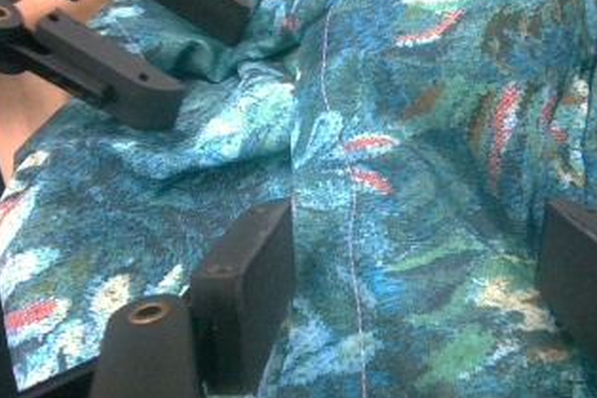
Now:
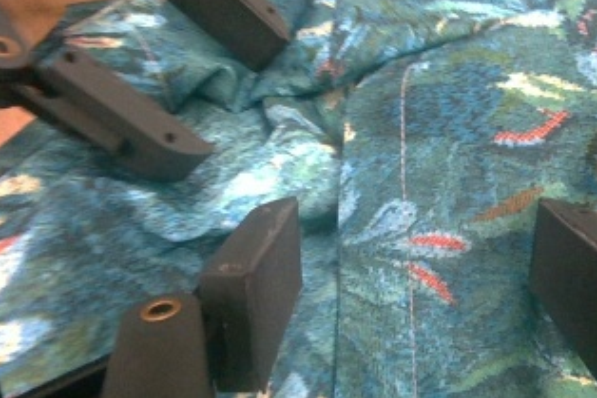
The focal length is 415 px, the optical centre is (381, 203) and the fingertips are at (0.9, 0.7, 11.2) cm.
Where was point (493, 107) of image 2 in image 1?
[397, 19]
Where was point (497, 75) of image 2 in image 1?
out of view
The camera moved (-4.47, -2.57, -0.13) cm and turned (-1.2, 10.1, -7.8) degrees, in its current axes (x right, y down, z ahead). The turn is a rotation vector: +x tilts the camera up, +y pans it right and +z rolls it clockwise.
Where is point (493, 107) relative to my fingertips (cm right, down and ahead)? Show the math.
In image 1: (397, 19)
Lens distortion: small
With the camera's turn undone = (397, 19) rotated by (1.2, -10.1, 7.8) degrees = (349, 7)
Shift in x = 349 − 493 = -144 px
Pixels from centre = 349 − 381 = -32 px
Depth = (focal length × move right − pixels from centre × move ahead) / shift = (415 × (-4.47) − (-32) × (-0.13)) / (-144) = (-1855.05 − 4.16) / (-144) = -1859.21 / (-144) = 12.9 cm
Right of the camera = (x − centre x) × depth / focal length = (493 − 381) × 12.9 / 415 = 3.5 cm
Down from the camera = (y − centre y) × depth / focal length = (107 − 203) × 12.9 / 415 = -3.0 cm
From the fingertips = (right, down, depth) − fingertips = (3.5, -3.0, 12.9) − (0.9, 0.7, 11.2) = (2.6, -3.7, 1.7) cm
Between the fingers? no
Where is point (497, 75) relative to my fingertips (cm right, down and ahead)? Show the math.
In image 1: out of view, so can't triangulate
Estimated depth ≈ 12.4 cm
Right of the camera = (x − centre x) × depth / focal length = (497 − 381) × 12.4 / 415 = 3.5 cm
Down from the camera = (y − centre y) × depth / focal length = (75 − 203) × 12.4 / 415 = -3.8 cm
From the fingertips = (right, down, depth) − fingertips = (3.5, -3.8, 12.4) − (0.9, 0.7, 11.2) = (2.6, -4.5, 1.2) cm
Between the fingers? no
